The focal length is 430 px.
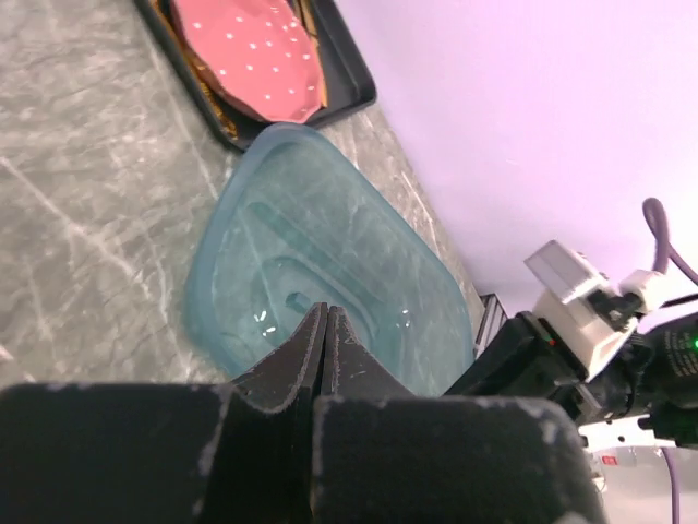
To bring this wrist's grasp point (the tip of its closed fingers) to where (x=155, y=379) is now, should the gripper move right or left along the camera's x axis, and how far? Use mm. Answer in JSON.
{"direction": "left", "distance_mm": 134}

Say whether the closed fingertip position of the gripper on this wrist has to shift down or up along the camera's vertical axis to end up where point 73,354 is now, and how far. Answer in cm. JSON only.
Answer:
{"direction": "down", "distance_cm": 4.0}

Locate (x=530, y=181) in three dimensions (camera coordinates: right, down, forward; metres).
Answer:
(0.303, -0.137, 0.702)

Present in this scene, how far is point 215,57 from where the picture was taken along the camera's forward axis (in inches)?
16.58

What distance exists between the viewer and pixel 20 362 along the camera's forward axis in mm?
251

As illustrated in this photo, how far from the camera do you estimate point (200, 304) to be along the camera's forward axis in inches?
13.85

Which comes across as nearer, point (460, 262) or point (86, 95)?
point (86, 95)

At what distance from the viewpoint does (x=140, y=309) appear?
0.313 meters

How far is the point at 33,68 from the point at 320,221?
0.289 meters

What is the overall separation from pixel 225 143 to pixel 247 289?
14.5cm

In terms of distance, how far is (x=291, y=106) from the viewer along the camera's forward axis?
496 mm

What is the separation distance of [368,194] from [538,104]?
11.92 inches

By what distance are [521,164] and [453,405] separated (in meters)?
0.737

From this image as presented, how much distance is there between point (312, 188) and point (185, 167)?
0.535ft

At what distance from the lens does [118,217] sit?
0.318m

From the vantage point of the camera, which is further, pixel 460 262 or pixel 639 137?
pixel 460 262

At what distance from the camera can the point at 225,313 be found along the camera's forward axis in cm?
36.8

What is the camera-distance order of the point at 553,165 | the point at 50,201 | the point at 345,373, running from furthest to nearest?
the point at 553,165 > the point at 50,201 > the point at 345,373

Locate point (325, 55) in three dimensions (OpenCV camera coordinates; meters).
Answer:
(-0.031, -0.298, 0.603)

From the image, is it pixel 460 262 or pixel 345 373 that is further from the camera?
pixel 460 262

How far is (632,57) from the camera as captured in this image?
56.3cm

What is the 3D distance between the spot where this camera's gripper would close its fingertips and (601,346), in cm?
18.4

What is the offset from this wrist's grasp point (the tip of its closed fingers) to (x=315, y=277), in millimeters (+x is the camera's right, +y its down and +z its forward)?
(-29, -4, 318)

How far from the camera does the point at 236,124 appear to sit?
0.432 meters

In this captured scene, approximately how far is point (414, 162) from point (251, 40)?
1.236ft

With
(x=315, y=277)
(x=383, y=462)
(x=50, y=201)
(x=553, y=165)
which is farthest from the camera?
(x=553, y=165)

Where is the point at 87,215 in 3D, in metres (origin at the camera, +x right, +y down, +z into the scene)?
(-0.185, -0.035, 0.302)
